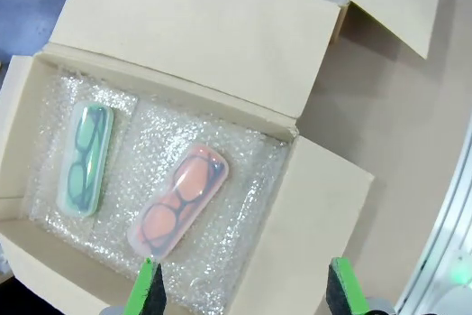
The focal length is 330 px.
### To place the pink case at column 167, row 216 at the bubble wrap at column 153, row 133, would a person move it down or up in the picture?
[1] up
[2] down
1

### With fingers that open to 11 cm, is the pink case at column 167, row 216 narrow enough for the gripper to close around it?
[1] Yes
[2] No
1

